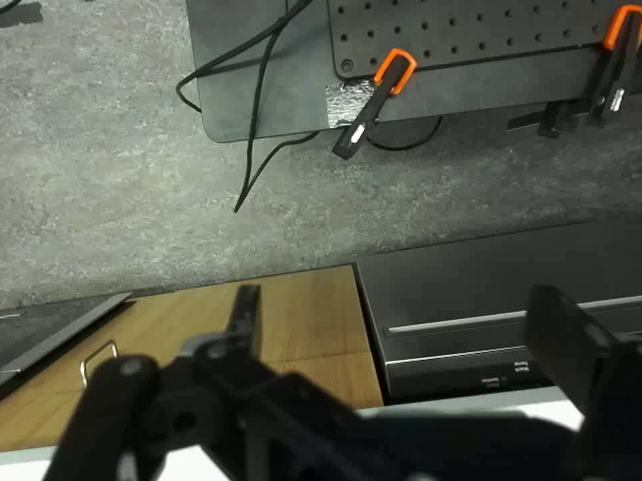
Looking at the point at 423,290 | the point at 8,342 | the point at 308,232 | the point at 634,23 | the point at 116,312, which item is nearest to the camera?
the point at 634,23

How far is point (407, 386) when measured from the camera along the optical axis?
0.520 meters

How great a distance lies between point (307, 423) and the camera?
3.34 inches

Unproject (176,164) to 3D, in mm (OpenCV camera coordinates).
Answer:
(-394, -206, 1314)

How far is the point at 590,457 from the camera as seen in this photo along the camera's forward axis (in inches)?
3.01

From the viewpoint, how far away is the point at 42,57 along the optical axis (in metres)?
1.286

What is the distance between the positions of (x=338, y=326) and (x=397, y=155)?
0.629m

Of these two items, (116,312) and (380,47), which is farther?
(116,312)

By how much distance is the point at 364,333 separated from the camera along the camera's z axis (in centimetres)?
73.8

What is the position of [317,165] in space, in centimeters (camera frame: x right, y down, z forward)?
(-0.9, -19.8, 129.1)

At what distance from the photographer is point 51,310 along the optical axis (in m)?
1.207

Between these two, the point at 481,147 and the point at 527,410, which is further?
the point at 481,147

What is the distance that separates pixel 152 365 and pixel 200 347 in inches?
0.47

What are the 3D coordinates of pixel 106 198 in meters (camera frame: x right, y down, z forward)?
(-0.598, -0.117, 1.339)

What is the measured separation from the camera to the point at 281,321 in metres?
0.858

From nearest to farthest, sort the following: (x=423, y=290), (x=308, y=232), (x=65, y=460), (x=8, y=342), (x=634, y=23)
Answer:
1. (x=65, y=460)
2. (x=634, y=23)
3. (x=423, y=290)
4. (x=8, y=342)
5. (x=308, y=232)

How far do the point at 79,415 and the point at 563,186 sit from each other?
1.356 m

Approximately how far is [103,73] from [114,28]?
0.118 m

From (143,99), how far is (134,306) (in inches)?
21.79

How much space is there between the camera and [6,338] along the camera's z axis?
0.988 metres

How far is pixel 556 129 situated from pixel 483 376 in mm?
275

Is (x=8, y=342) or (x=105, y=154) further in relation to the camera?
(x=105, y=154)

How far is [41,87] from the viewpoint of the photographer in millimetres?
1301
